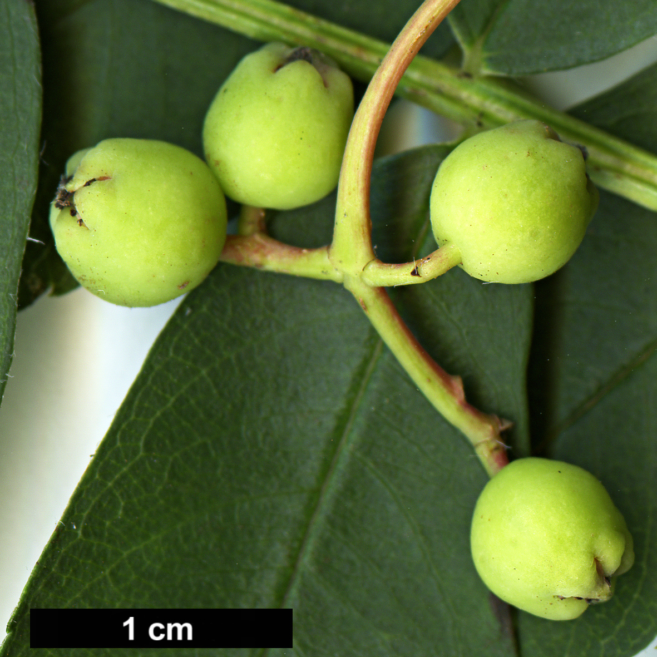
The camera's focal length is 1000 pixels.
[request] In the real world, how long is the cluster of green fruit at column 295, row 166? No need to be exact. Say it as you would aloud.
[reply] Twenty-five millimetres.
